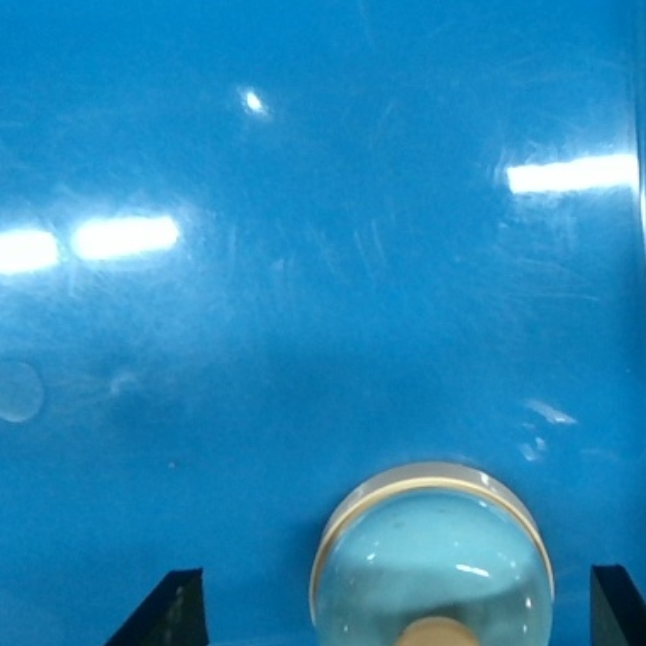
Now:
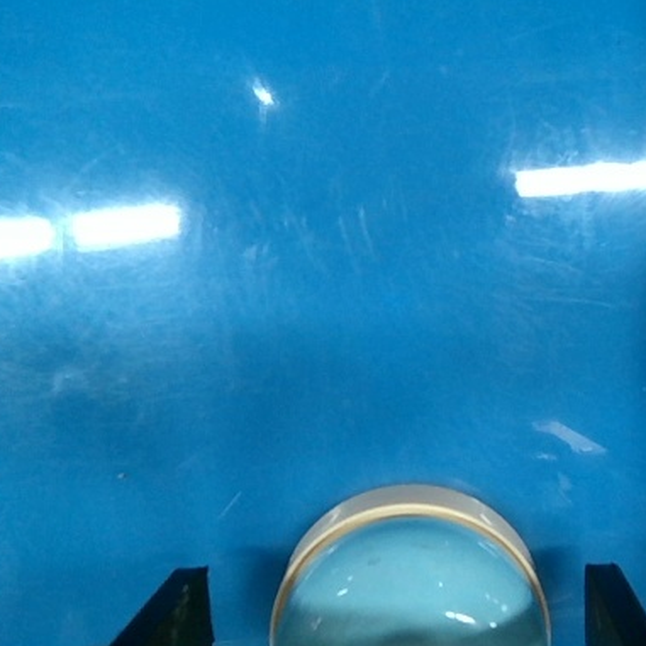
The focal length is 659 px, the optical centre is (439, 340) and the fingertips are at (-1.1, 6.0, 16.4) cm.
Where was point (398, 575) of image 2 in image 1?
[420, 537]
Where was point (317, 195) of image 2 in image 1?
[334, 212]
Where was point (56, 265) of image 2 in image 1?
[110, 283]
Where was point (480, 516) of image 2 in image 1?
[487, 486]
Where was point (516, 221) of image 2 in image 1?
[509, 228]
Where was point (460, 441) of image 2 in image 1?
[468, 423]
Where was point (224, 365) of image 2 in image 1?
[259, 364]
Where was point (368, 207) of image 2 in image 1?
[380, 221]
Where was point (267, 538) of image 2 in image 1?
[303, 513]
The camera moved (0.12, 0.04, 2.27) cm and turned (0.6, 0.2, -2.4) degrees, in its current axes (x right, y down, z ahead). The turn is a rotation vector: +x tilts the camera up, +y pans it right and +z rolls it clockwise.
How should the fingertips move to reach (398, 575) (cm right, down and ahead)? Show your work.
In image 1: (420, 537)
Lens distortion: small
Without the rotation = (420, 537) rotated by (-0.6, -0.2, 2.4) degrees = (409, 544)
Disparity in y = 544 - 575 = -31 px
Pixels from centre = 544 - 340 = 204 px
Depth = (focal length * move down - pixels from centre * move ahead) / disparity = (659 * 0.04 - 204 * 2.27) / (-31) = (26.36 - 463.08) / (-31) = -436.72 / (-31) = 14.1 cm
Right of the camera = (x - centre x) * depth / focal length = (398 - 439) * 14.1 / 659 = -0.9 cm
Down from the camera = (y - centre y) * depth / focal length = (575 - 340) * 14.1 / 659 = 5.0 cm
From the fingertips = (right, down, depth) - fingertips = (-0.9, 5.0, 14.1) - (-1.1, 6.0, 16.4) = (0.2, -1.0, -2.3) cm
Between the fingers? maybe
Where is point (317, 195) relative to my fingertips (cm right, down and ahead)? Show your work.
In image 1: (334, 212)
Lens distortion: small
Without the rotation = (334, 212) rotated by (-0.6, -0.2, 2.4) degrees = (337, 215)
Disparity in x = 337 - 317 = 20 px
Pixels from centre = 337 - 439 = -102 px
Depth = (focal length * move right - pixels from centre * move ahead) / disparity = (659 * 0.12 - (-102) * 2.27) / 20 = (79.08 - (-231.54)) / 20 = 310.62 / 20 = 15.5 cm
Right of the camera = (x - centre x) * depth / focal length = (317 - 439) * 15.5 / 659 = -2.9 cm
Down from the camera = (y - centre y) * depth / focal length = (195 - 340) * 15.5 / 659 = -3.4 cm
From the fingertips = (right, down, depth) - fingertips = (-2.9, -3.4, 15.5) - (-1.1, 6.0, 16.4) = (-1.8, -9.4, -0.9) cm
Between the fingers? no
